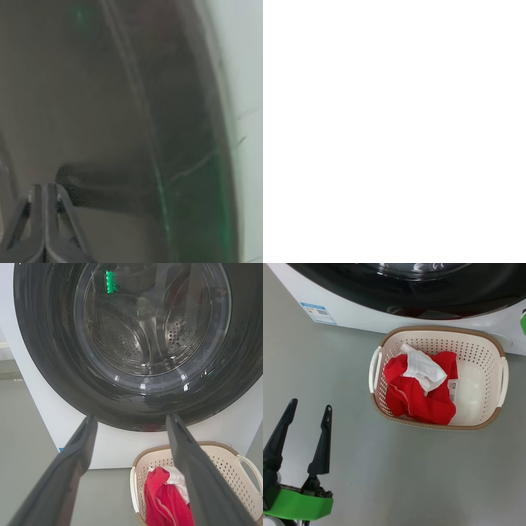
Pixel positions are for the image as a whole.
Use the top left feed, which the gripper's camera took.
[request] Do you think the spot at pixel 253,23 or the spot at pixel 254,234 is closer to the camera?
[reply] spot at pixel 253,23
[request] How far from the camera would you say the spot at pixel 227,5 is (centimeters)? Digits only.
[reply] 11.0
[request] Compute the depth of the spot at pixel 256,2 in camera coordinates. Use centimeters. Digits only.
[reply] 10.6
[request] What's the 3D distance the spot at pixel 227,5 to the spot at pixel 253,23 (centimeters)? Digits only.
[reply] 0.9
